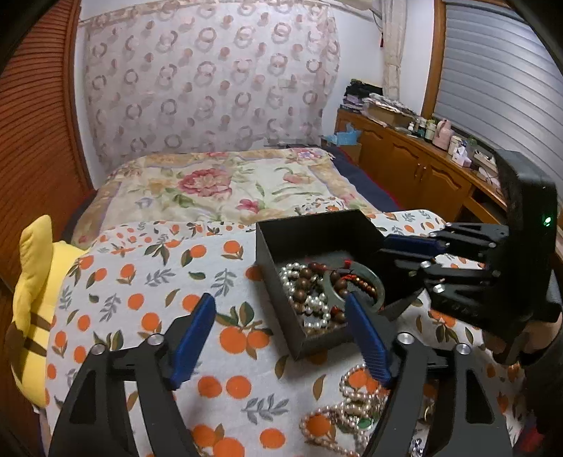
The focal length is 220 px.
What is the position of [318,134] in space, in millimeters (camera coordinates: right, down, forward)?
(373, -956, 2061)

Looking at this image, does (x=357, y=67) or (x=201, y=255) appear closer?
(x=201, y=255)

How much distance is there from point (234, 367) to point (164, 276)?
13.1cm

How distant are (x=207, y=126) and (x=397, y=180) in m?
1.641

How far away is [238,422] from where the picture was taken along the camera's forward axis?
116 mm

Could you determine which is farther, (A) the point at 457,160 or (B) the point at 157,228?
(A) the point at 457,160

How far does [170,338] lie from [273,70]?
2069mm

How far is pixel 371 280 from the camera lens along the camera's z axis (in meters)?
0.229

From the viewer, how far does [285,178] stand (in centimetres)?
105.2

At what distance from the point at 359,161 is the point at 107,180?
193.6 cm

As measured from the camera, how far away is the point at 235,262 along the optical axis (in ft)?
0.812

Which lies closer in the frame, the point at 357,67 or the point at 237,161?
the point at 237,161

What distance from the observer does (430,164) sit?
1173mm

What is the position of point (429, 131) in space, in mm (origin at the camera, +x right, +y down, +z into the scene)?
(1208, -820, 1364)

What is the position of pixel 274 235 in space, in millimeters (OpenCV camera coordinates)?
(-7, 8, 228)

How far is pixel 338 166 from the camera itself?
47.92 inches

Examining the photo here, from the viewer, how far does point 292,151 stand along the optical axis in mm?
1341

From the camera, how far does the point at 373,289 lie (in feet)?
0.734

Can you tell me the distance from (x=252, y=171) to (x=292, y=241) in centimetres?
90.5

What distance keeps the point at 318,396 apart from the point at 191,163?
1209mm

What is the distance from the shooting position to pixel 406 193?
4.659ft

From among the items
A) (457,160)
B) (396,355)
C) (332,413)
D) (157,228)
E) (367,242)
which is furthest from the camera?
(457,160)

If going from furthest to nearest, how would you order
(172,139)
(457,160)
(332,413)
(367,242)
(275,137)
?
1. (275,137)
2. (172,139)
3. (457,160)
4. (367,242)
5. (332,413)
